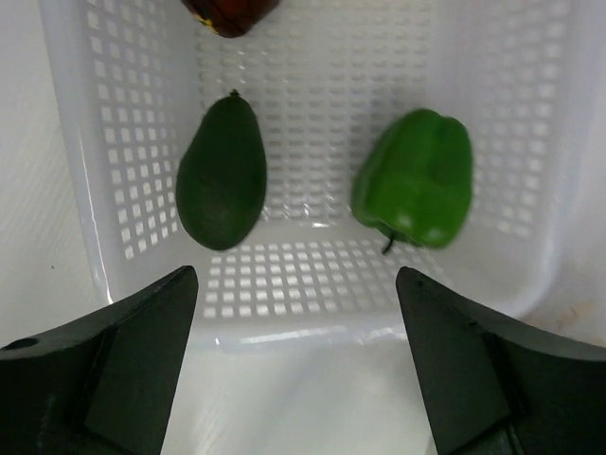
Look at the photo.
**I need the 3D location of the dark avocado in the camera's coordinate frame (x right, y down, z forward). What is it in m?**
(-0.051, -0.033, 0.224)

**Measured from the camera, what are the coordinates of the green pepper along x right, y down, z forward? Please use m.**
(0.068, -0.031, 0.229)

